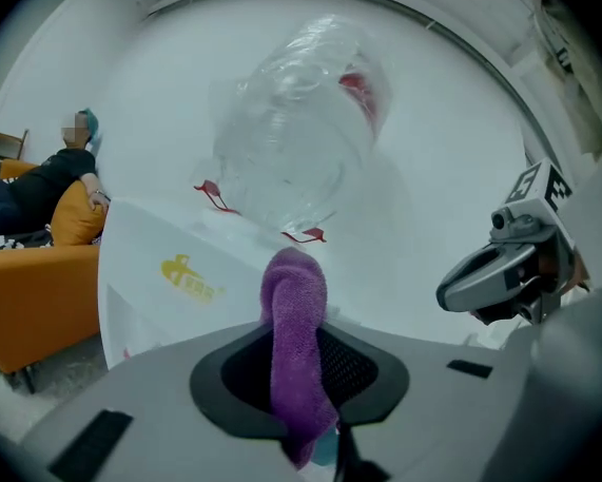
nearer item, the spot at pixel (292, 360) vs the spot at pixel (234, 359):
the spot at pixel (234, 359)
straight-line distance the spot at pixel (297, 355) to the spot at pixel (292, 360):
0.4 centimetres
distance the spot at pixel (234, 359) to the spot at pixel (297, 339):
4.1 centimetres
